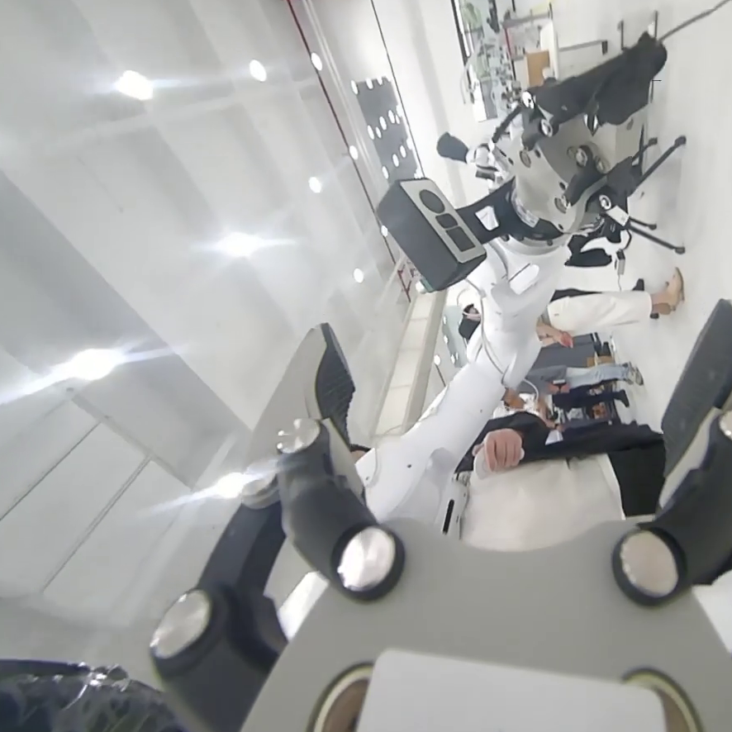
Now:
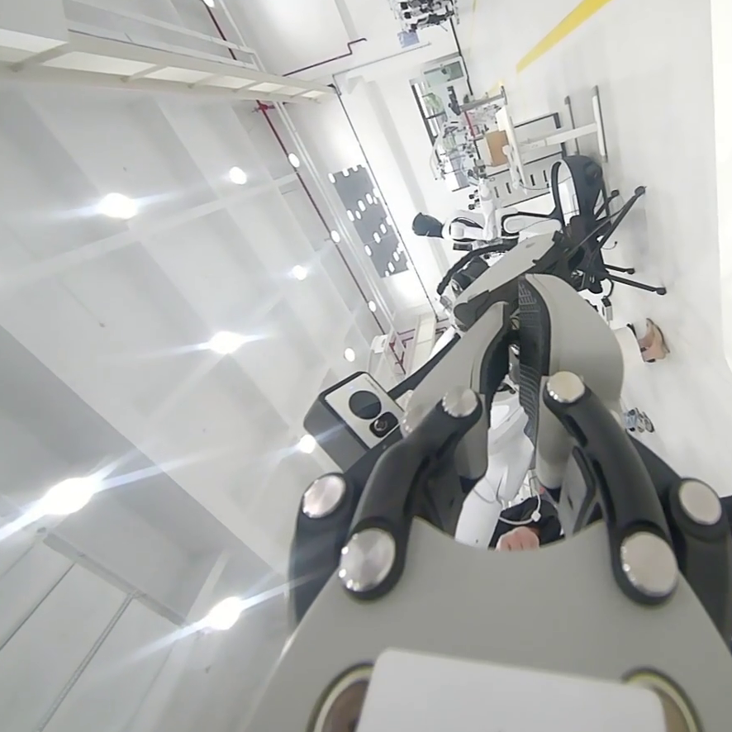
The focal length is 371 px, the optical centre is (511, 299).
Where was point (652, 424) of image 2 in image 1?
[642, 377]
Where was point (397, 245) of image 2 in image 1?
[415, 171]
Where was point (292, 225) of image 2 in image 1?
[311, 134]
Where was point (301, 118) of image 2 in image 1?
[328, 14]
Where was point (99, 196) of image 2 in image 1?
[115, 71]
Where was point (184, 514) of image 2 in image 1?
[197, 395]
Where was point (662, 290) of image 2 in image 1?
[681, 249]
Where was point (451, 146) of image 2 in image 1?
[484, 69]
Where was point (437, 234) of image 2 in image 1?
[461, 158]
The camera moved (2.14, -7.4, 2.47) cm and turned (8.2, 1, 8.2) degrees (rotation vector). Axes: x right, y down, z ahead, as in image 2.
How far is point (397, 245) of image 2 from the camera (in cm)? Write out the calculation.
Match in image 1: (415, 171)
Lens distortion: small
With the camera's turn undone = (415, 171) rotated by (-8.2, -1, -8.2) degrees = (398, 242)
Shift in y = 242 - 245 = -3 px, too small to triangulate
Depth by eye ~ 712.0 cm
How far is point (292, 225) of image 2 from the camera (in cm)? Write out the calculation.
Match in image 1: (311, 134)
Lens distortion: small
With the camera's turn undone = (311, 134) rotated by (-8.2, -1, -8.2) degrees = (295, 222)
Shift in x = 295 - 292 = 3 px, too small to triangulate
Depth by eye ~ 601.0 cm
